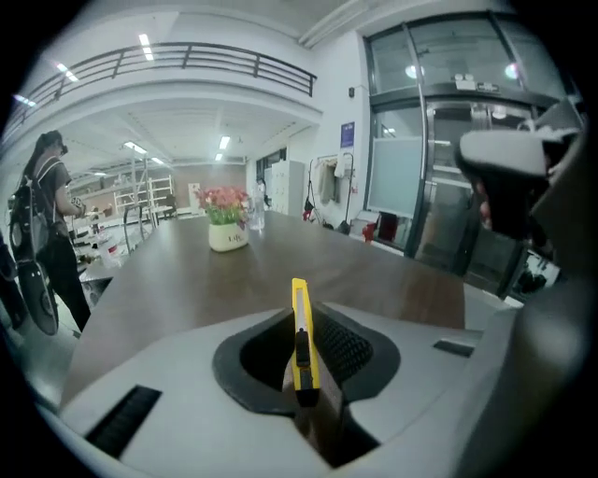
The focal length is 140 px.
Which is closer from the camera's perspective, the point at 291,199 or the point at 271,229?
the point at 271,229

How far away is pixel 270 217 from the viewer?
858 mm

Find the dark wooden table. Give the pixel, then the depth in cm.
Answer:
[187,270], 28.8 cm

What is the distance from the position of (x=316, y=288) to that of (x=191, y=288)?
10.01 inches

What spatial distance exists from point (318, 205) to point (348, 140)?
1369 mm

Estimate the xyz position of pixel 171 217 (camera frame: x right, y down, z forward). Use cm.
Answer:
(-464.8, -70.2, 404.2)

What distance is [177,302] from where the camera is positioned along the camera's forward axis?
0.195m

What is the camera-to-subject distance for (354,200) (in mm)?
2193

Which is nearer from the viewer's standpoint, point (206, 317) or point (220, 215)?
point (206, 317)

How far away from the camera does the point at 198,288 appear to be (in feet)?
0.778

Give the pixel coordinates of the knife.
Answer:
[301,336]

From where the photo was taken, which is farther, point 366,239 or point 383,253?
point 366,239

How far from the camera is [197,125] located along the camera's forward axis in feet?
7.444

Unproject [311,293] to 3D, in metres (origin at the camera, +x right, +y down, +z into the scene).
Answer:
(0.022, 0.107, 0.257)

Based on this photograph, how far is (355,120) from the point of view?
6.017 feet

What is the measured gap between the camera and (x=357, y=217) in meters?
2.139

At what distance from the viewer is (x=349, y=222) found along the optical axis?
232.0 centimetres

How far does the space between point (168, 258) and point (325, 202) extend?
7.224 ft

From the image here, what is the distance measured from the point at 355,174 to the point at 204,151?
16.959 feet
